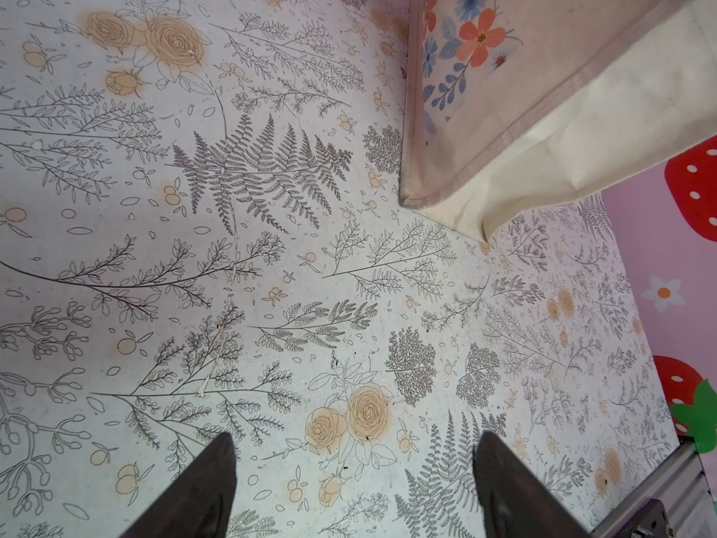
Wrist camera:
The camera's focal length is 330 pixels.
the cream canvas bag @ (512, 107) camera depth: 10 inches
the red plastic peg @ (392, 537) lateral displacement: Not visible
